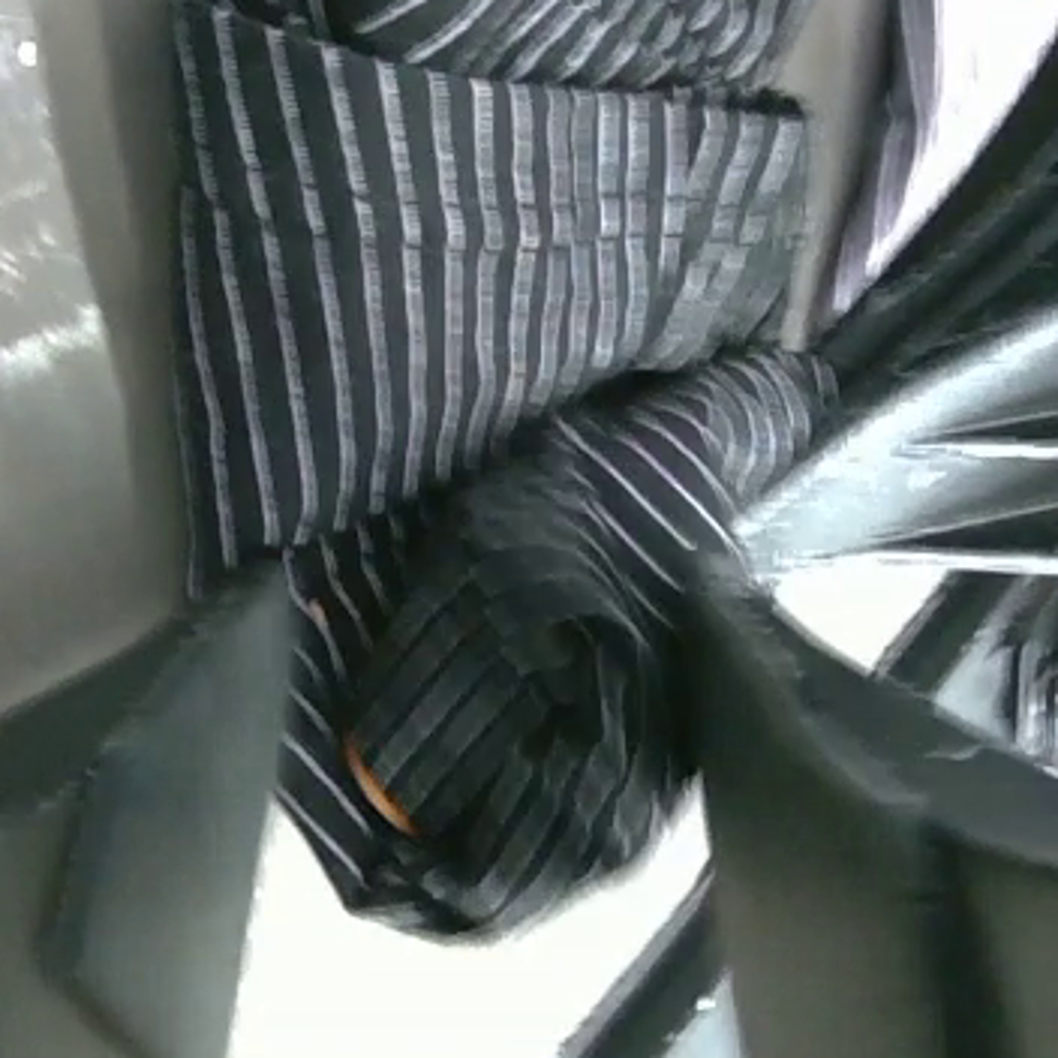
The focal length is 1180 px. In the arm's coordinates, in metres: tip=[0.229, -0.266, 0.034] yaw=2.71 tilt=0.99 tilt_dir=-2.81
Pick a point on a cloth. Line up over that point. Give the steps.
Cloth: at (494, 151)
Where the gripper would land: (479, 582)
Offset right in the picture ≈ -0.001 m
Offset up in the picture ≈ 0.053 m
Picture right, in the arm's axes = (cos(yaw), sin(yaw)) = (cos(2.71), sin(2.71)) = (-0.908, 0.418)
Picture up, in the arm's axes = (-sin(yaw), cos(yaw)) = (-0.418, -0.908)
Move = offset right × picture right + offset up × picture up = -0.001 × (-0.908, 0.418) + 0.053 × (-0.418, -0.908) = (-0.021, -0.049) m
Goal = tip + move = (0.229, -0.266) + (-0.021, -0.049) = (0.208, -0.315) m
Length of the move = √((-0.021)² + (-0.049)²) = 0.053 m
Already lined up (within 0.02 m)? 0.053 ≥ 0.02, so no
